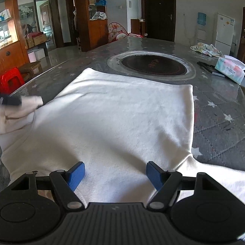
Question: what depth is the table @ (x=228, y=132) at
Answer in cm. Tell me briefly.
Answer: Roughly 21.4 cm from the viewpoint.

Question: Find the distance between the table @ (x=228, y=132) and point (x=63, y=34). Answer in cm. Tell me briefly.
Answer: Roughly 511.7 cm.

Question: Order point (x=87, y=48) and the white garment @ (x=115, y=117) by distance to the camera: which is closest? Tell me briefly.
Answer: The white garment @ (x=115, y=117), by the look of it.

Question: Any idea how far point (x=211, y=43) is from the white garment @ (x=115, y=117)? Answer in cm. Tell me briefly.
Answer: Somewhere around 435.9 cm.

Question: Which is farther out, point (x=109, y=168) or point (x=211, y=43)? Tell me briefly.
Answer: That's point (x=211, y=43).

